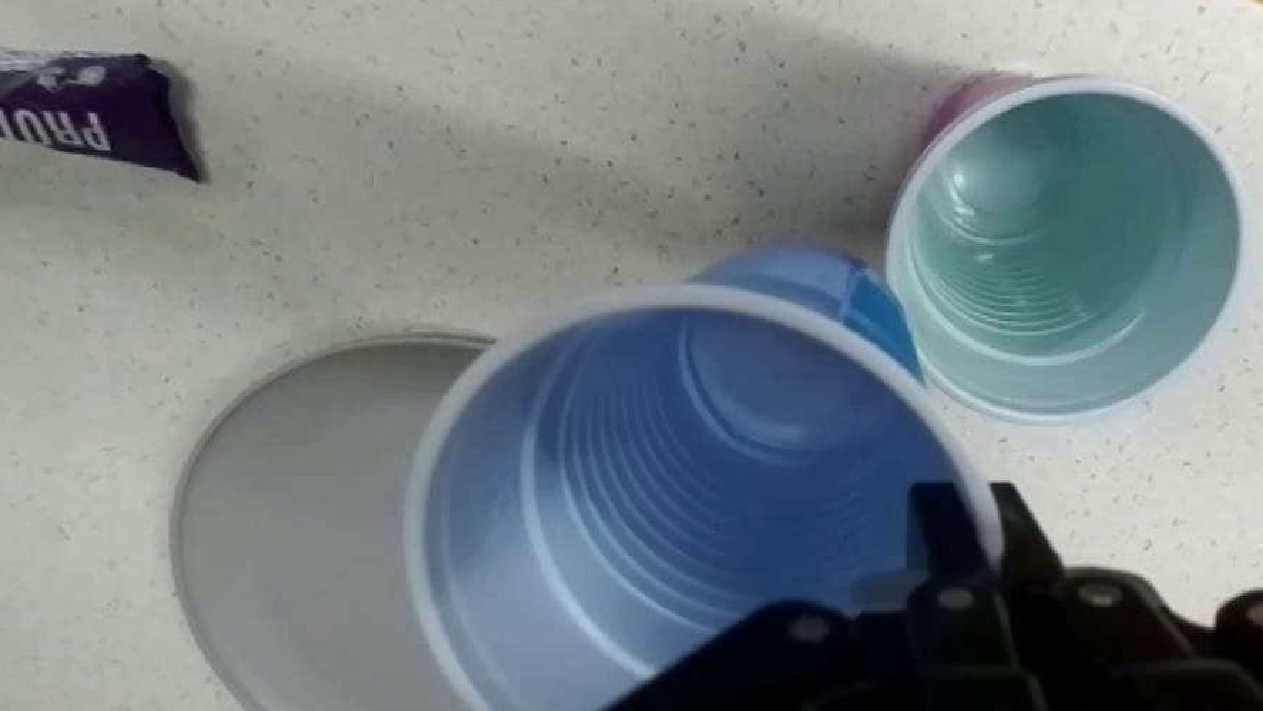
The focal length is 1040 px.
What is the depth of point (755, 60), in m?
0.37
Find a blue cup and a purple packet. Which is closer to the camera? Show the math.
Blue cup: pixel (678, 448), depth ≈ 24.4 cm
Purple packet: pixel (77, 101), depth ≈ 36.8 cm
Comparison: 24.4 < 36.8
Closer to the camera: blue cup
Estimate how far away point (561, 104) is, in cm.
38.2
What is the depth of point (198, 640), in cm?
49.4
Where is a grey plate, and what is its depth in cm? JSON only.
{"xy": [292, 583], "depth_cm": 48.4}
